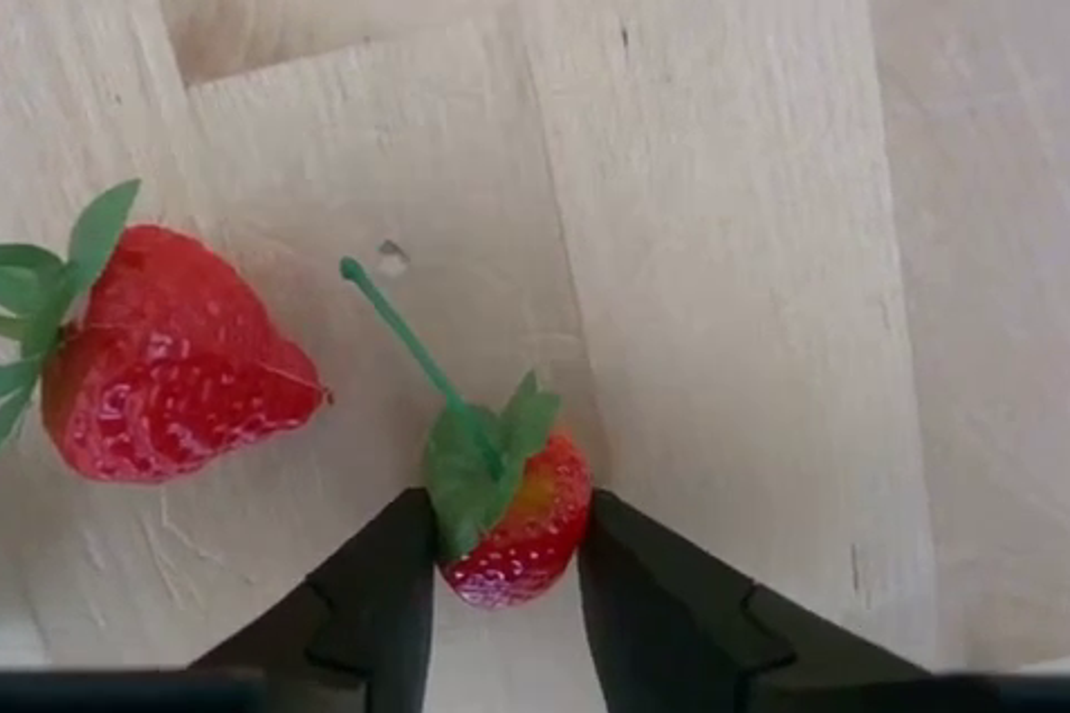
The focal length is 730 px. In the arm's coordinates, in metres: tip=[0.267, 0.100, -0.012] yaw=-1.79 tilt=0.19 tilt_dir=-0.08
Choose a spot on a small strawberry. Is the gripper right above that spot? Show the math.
Small strawberry: pixel (510, 521)
Spot straight below the gripper: (512, 524)
Gap right in the image ~ -0.001 m
Gap up in the image ~ 0.006 m
Image right, in the arm's axes = (cos(yaw), sin(yaw)) = (cos(-1.79), sin(-1.79)) = (-0.217, -0.976)
Image up, in the arm's axes = (-sin(yaw), cos(yaw)) = (0.976, -0.217)
Move = gap right * image right + gap up * image up = -0.001 * (-0.217, -0.976) + 0.006 * (0.976, -0.217) = (0.006, 0.000) m
Target = tip + move = (0.267, 0.100) + (0.006, 0.000) = (0.273, 0.100) m
Length of the move = sqrt(0.006**2 + 0.000**2) = 0.006 m
Lined up (within 0.02 m)? 0.006 < 0.02, so yes
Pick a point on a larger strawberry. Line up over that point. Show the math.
Larger strawberry: pixel (167, 355)
Spot straight below the gripper: (512, 524)
Gap right in the image ~ -0.040 m
Gap up in the image ~ 0.028 m
Image right, in the arm's axes = (cos(yaw), sin(yaw)) = (cos(-1.79), sin(-1.79)) = (-0.217, -0.976)
Image up, in the arm's axes = (-sin(yaw), cos(yaw)) = (0.976, -0.217)
Move = gap right * image right + gap up * image up = -0.040 * (-0.217, -0.976) + 0.028 * (0.976, -0.217) = (0.036, 0.033) m
Target = tip + move = (0.267, 0.100) + (0.036, 0.033) = (0.303, 0.133) m
Length of the move = sqrt(0.036**2 + 0.033**2) = 0.049 m
Lined up already (within 0.02 m)? 0.049 >= 0.02, so no
